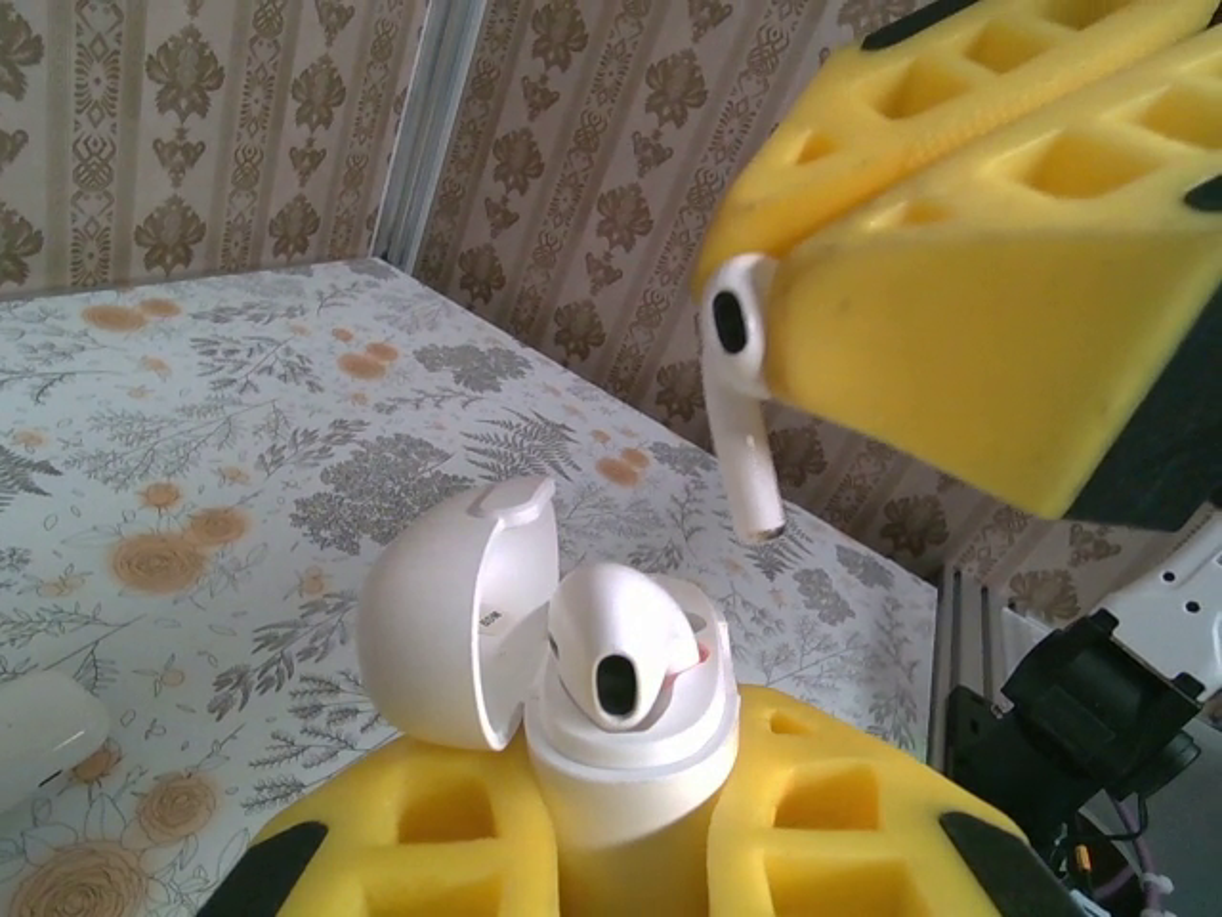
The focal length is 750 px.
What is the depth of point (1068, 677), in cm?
41.4
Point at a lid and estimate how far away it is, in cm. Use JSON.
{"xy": [451, 619], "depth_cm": 6.4}
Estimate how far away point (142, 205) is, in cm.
61.7
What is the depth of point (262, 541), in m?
0.432
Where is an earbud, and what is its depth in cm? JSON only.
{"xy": [621, 635], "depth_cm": 6.5}
